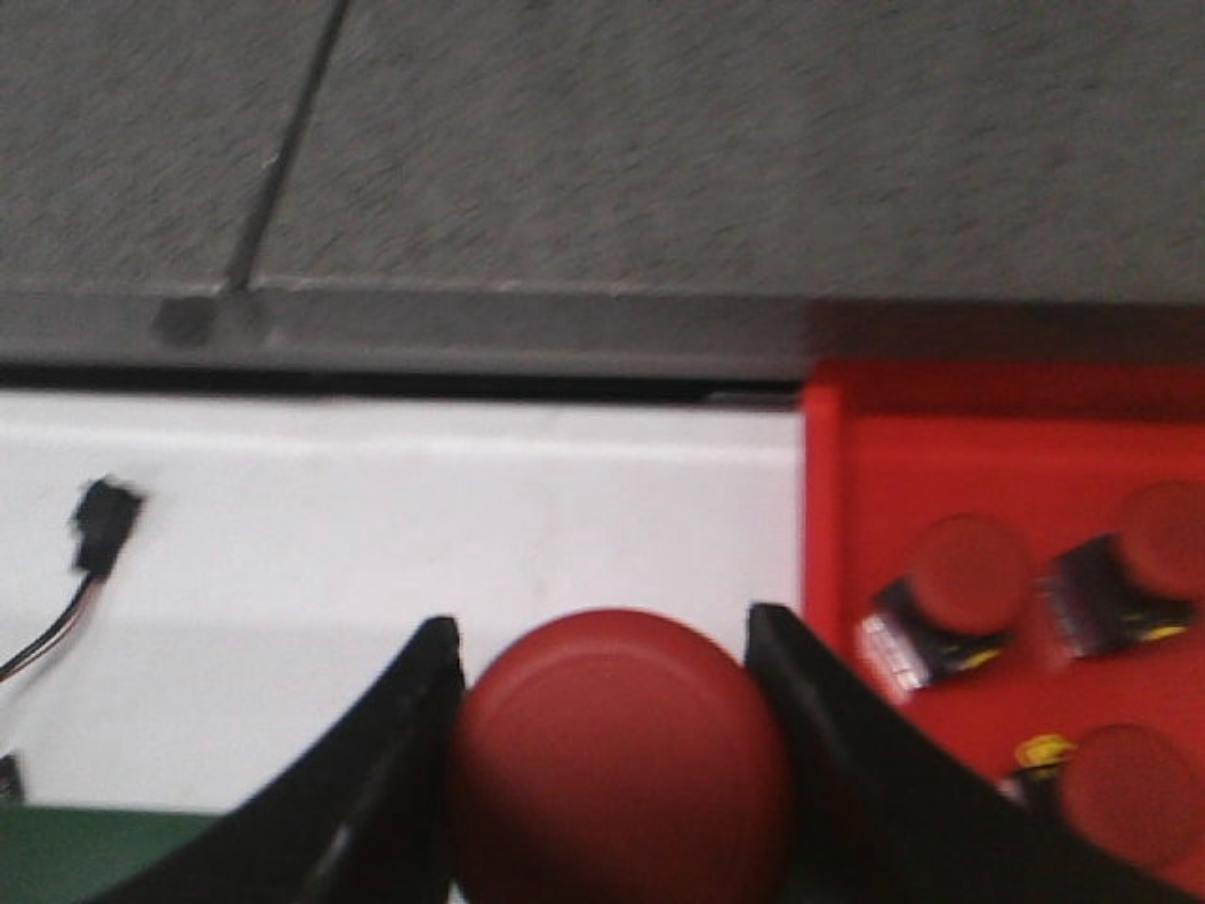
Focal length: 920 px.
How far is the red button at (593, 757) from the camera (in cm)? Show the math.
Real span ≈ 3.3 cm
Opposite edges: (452, 757), (786, 757)
Span in pixels = 786 - 452 = 334 px
Depth = focal length * real span / span in pixels = 920 * 3.3 / 334 = 9.1 cm
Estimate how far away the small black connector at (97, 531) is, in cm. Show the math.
Real span ≈ 3.7 cm
Opposite edges: (79, 569), (120, 486)
Span in pixels = sqrt((120 - 79)^2 + (569 - 486)^2) = 93 px
Depth = focal length * real span / span in pixels = 920 * 3.7 / 93 = 36.6 cm
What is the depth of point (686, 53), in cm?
37.8
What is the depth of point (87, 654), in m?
0.38
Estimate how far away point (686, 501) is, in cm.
38.9
